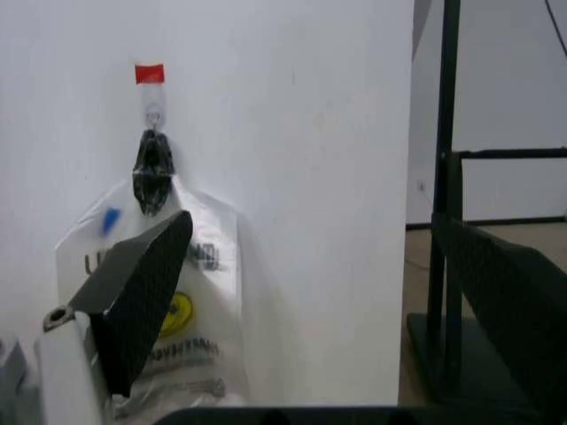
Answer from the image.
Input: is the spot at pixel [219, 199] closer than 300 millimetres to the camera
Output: No
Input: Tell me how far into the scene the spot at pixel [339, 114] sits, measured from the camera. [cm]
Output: Estimated at 57.7 centimetres.
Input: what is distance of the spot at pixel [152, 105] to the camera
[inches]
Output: Close to 20.6 inches.
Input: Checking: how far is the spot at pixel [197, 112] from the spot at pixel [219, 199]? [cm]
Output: It comes to 12.9 centimetres.
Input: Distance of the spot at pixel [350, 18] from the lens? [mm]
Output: The depth is 561 millimetres.
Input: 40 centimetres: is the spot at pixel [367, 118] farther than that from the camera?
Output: Yes
